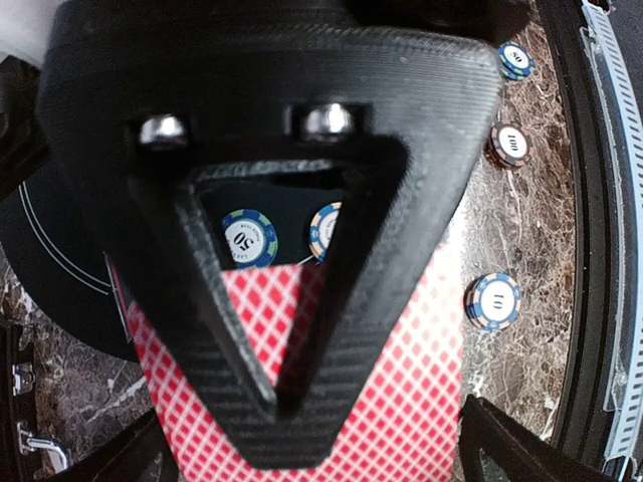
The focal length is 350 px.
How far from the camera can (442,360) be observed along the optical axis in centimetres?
6.3

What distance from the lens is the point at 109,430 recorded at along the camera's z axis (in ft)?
0.700

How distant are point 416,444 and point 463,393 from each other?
184 millimetres

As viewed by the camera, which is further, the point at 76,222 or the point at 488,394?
the point at 76,222

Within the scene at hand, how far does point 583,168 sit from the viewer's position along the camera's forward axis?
23.8 cm

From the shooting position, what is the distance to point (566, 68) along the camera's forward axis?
0.253m

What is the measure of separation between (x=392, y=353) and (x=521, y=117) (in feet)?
0.909

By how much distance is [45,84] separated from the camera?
0.034 meters

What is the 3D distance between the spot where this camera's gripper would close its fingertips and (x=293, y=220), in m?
0.157

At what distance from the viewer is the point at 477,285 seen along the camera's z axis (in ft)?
0.714

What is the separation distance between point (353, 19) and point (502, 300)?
0.756ft

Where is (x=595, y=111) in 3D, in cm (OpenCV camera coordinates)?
(28.2, -13.0, 24.6)

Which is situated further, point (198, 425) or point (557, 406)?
point (557, 406)

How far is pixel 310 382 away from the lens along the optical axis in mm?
53

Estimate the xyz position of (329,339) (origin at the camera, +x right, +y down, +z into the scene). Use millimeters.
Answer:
(2, 15, 51)

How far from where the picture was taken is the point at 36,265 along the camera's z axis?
230 millimetres

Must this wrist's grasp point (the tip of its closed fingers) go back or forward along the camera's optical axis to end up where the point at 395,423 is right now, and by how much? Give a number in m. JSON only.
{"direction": "back", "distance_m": 0.029}

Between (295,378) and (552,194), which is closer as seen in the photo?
(295,378)

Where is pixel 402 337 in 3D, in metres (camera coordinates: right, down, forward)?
(0.017, 0.018, 0.062)

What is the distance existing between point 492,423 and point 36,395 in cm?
33.7

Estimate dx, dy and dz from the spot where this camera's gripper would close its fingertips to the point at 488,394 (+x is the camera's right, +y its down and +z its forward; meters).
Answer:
(0.127, 0.058, 0.122)

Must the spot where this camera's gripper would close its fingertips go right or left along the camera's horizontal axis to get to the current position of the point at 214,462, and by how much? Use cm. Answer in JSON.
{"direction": "left", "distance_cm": 2.4}

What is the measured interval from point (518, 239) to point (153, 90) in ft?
0.862

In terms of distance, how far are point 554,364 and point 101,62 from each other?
308 millimetres

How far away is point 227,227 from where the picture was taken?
0.211m
